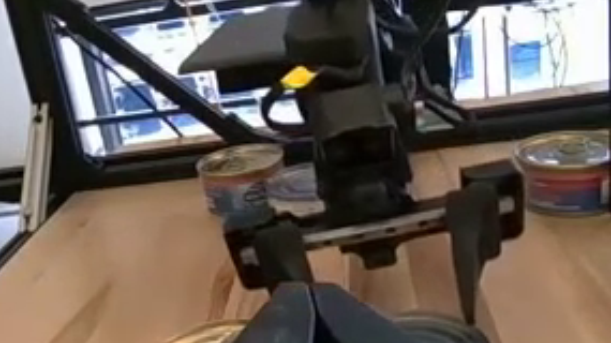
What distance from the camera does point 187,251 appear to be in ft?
1.866

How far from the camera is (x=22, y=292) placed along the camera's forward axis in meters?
0.535

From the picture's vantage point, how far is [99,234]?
629mm

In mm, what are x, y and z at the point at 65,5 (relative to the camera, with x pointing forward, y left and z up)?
(668, 234, 162)

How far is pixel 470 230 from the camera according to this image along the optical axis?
0.404 meters

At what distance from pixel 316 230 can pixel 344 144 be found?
55mm

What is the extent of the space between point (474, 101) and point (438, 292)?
1.343ft

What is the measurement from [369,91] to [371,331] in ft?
1.087

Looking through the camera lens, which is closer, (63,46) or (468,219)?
(468,219)

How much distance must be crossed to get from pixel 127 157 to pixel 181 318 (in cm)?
34.6

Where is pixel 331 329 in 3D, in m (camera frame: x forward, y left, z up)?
(0.088, -0.003, -0.020)

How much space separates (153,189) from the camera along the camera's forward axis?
72.8 centimetres

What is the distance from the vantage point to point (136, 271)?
544 mm

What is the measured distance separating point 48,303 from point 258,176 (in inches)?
8.45

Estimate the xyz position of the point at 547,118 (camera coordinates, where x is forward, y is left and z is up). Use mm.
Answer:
(762, -252, 55)

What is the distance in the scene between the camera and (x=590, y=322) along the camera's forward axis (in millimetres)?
411

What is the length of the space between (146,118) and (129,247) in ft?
0.673

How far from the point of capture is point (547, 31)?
2.014 meters

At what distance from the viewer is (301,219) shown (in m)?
0.431
